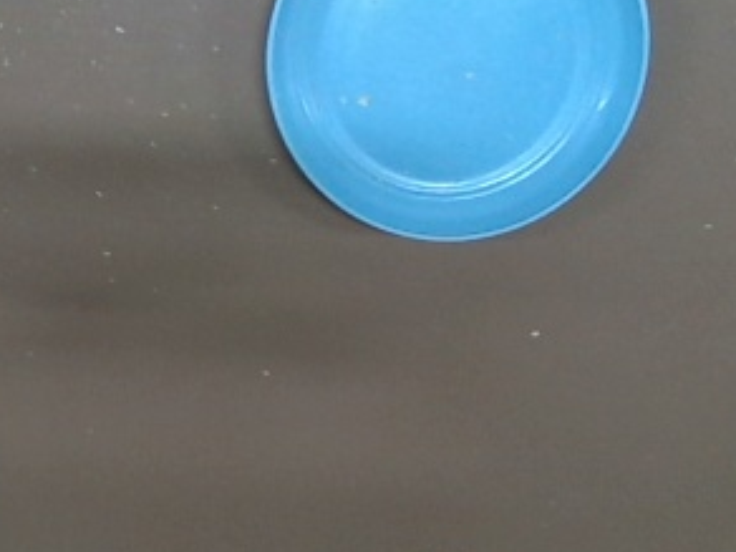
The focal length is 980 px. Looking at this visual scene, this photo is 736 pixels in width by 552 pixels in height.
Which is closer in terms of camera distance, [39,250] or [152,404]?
[39,250]

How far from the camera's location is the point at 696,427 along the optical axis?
638 mm

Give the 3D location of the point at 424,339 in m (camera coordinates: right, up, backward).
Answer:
(0.031, -0.036, -0.595)

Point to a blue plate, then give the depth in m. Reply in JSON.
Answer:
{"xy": [460, 49], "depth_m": 0.534}

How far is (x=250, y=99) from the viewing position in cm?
53.3

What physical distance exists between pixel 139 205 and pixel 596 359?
285 mm

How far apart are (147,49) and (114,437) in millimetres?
237

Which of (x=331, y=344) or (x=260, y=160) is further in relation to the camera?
(x=331, y=344)

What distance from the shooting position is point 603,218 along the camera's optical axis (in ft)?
1.918

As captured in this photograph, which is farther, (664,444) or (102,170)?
(664,444)

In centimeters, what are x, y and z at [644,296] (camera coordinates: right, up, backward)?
(15.7, -1.0, -60.5)

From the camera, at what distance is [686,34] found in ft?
1.825

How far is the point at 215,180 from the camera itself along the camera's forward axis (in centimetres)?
54.5

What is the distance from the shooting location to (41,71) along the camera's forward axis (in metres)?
0.511

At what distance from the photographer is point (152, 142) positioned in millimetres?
533

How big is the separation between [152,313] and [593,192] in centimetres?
26.2

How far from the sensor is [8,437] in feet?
1.903

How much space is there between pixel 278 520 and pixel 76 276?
202 millimetres
